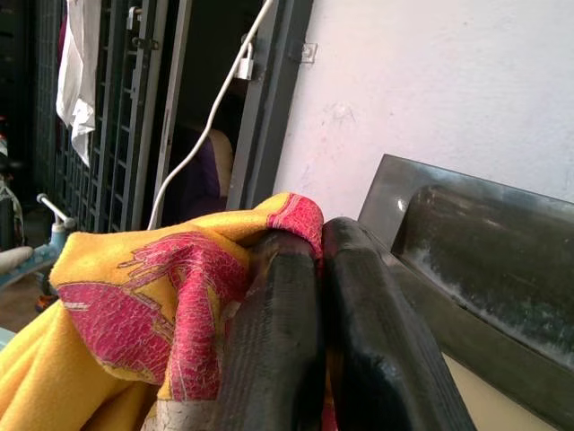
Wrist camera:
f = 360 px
Depth check: which is nearer the camera, point [248, 218] or point [278, 85]?
point [248, 218]
does the camera sit more than 12cm from point [221, 257]
(yes/no)
no
What's the depth to point [460, 247] in centimeters?
36.0cm
I want to know how far point [221, 257] is from point [388, 215]. (Unit: centimeters)
37.7cm
From the camera, how far is point [194, 307] in centimeters?
7.2cm
For point [182, 347] and point [388, 215], whose distance to the camera is larger?
point [388, 215]
what's the real distance point [194, 307] to point [278, 85]
(Unit: centimeters)
71.0cm
what's the real distance point [248, 218] to point [182, 347]
(Unit: centimeters)
3.1cm
